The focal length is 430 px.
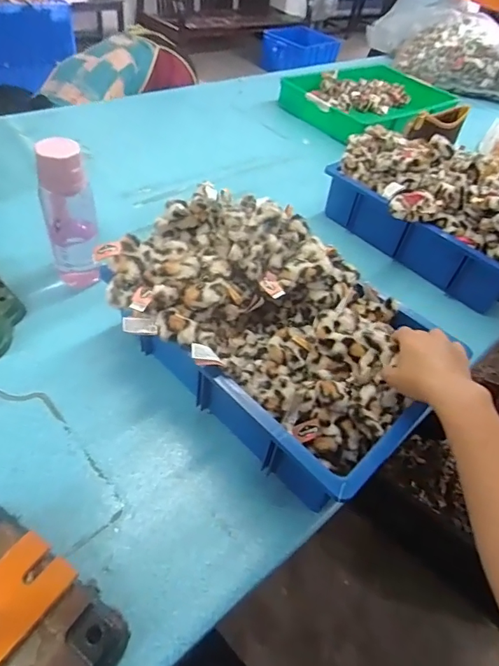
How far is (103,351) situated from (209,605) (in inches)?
14.82

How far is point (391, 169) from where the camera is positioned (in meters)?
0.895

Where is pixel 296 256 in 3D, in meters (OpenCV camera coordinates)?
(0.071, -0.115, 0.654)

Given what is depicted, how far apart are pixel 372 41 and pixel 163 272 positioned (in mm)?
2365

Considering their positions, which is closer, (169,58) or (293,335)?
(293,335)

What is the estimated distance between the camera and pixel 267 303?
0.696 metres

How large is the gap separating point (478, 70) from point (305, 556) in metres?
2.024

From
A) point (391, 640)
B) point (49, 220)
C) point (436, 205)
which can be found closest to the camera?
point (49, 220)

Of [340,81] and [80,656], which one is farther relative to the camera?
[340,81]

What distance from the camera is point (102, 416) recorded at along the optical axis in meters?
0.588

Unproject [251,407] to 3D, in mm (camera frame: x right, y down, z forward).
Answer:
(2, 87, 503)

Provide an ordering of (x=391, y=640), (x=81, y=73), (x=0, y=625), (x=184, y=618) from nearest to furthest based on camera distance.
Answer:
1. (x=0, y=625)
2. (x=184, y=618)
3. (x=391, y=640)
4. (x=81, y=73)

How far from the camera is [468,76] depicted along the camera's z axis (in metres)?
1.870

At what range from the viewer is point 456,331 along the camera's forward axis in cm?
80.5

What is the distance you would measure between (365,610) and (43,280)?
3.591 feet

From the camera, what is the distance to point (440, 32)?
1.804 metres

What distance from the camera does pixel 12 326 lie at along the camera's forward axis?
2.209ft

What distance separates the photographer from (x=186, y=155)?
1168mm

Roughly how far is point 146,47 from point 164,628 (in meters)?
1.678

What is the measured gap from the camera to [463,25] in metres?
1.800

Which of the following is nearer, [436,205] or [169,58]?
[436,205]

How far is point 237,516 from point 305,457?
126mm

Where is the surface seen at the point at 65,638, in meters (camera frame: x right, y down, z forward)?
(-0.166, 0.275, 0.391)
